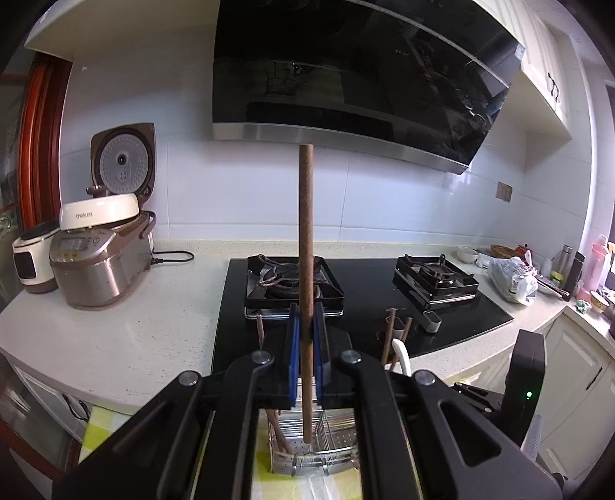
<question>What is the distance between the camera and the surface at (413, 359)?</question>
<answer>Looks like 0.388 m.</answer>
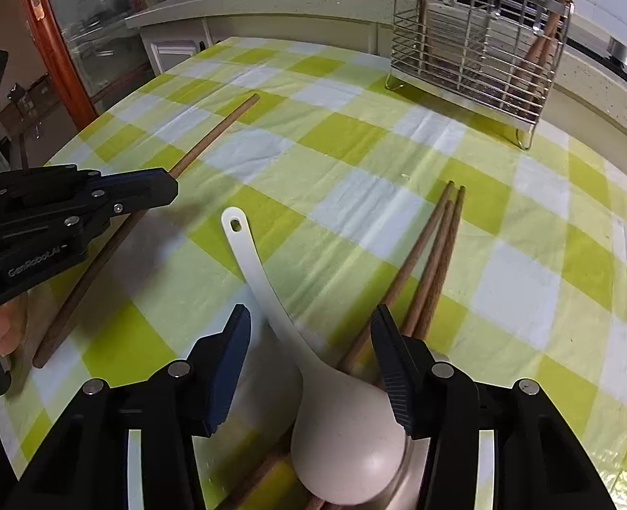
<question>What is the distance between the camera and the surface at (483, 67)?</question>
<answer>Looks like 0.189 m.</answer>
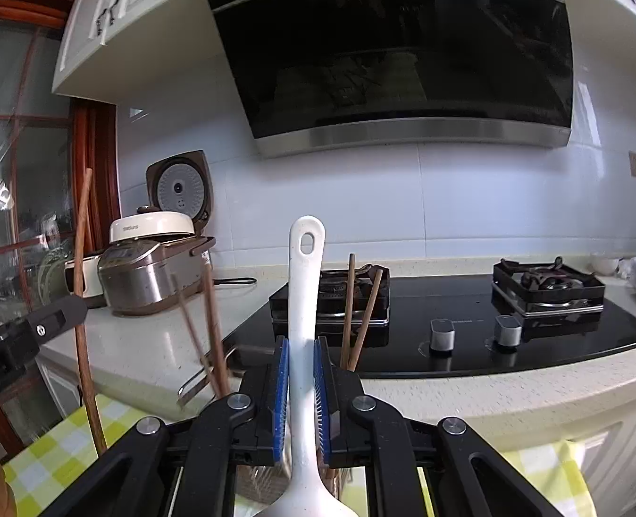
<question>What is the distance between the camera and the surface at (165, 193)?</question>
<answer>Looks like 0.873 m.</answer>
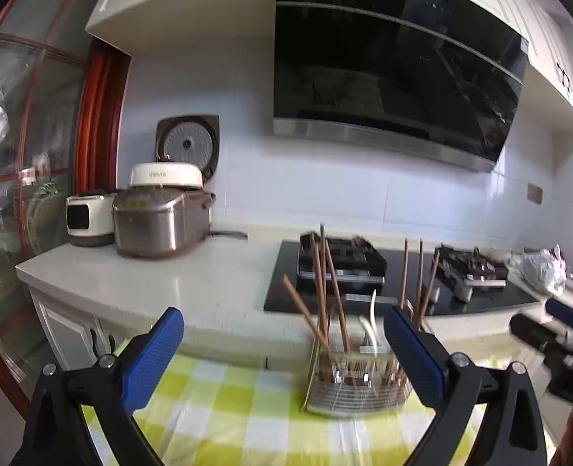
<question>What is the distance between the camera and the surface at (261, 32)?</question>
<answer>Looks like 0.726 m.</answer>
